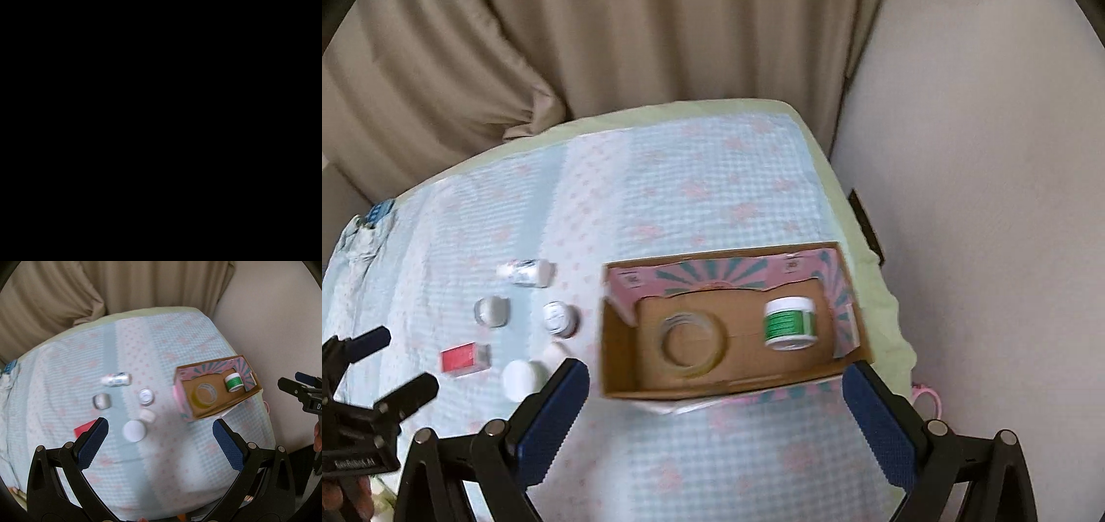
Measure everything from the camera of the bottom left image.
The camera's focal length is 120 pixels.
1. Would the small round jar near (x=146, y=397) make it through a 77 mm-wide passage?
yes
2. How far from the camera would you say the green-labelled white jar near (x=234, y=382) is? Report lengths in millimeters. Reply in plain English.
The green-labelled white jar near (x=234, y=382) sits 423 mm from the camera.
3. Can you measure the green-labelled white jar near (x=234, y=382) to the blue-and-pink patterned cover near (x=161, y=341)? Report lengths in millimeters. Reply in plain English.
distance from the green-labelled white jar near (x=234, y=382) to the blue-and-pink patterned cover near (x=161, y=341) is roughly 399 mm
